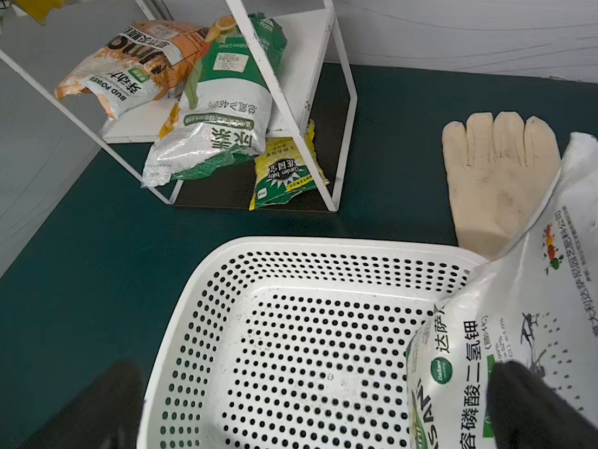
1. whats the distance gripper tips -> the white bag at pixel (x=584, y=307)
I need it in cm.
~17.3 cm.
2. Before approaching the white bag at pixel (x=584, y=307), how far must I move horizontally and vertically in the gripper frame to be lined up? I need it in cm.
Right by 14.4 cm / down by 5.4 cm.
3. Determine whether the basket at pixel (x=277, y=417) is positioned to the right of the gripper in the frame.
Nope.
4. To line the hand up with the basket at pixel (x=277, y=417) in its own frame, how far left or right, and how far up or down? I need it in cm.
Left by 3.5 cm / down by 31.1 cm.
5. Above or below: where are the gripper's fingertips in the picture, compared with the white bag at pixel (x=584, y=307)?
Below.
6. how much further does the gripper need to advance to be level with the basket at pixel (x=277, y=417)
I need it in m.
~0.185 m.
